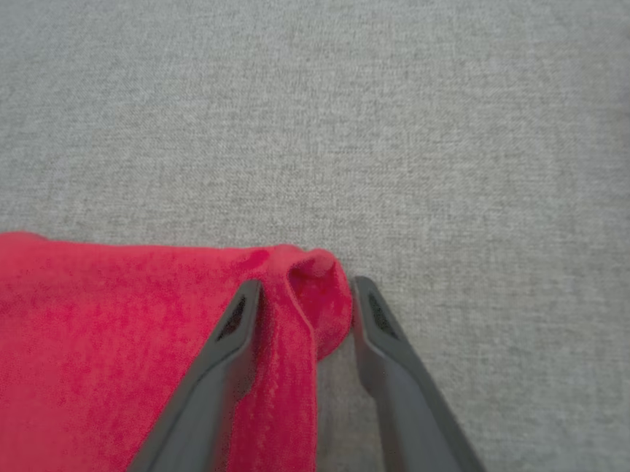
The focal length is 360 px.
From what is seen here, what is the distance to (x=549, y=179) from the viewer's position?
10.5 cm

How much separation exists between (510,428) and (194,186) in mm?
110

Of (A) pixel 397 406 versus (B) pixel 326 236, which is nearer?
(A) pixel 397 406

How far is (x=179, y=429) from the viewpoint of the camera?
0.204 ft

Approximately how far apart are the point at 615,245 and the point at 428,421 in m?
0.08

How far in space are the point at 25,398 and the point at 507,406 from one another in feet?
0.43

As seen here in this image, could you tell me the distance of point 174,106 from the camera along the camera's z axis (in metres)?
0.13

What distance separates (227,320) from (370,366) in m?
0.04

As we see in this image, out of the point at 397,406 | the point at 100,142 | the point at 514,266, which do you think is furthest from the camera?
the point at 100,142

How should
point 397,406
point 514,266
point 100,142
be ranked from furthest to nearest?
point 100,142
point 514,266
point 397,406

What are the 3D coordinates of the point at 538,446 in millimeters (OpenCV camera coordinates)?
(52, 49, 84)

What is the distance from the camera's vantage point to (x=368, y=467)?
0.282 ft

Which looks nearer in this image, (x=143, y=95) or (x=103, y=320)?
(x=103, y=320)

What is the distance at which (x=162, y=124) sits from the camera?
0.13 m

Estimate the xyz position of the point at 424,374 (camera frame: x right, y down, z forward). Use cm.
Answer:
(2.2, 2.8, 7.4)

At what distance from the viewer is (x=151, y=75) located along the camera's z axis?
5.40 inches

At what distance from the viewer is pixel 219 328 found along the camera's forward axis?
84 mm

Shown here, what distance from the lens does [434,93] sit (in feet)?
0.39

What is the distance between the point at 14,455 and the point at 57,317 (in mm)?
38

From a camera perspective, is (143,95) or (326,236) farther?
(143,95)

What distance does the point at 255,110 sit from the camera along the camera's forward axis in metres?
0.12

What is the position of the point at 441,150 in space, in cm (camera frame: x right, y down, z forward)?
(3.9, -2.7, 11.2)

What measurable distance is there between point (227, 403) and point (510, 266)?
7.9 centimetres
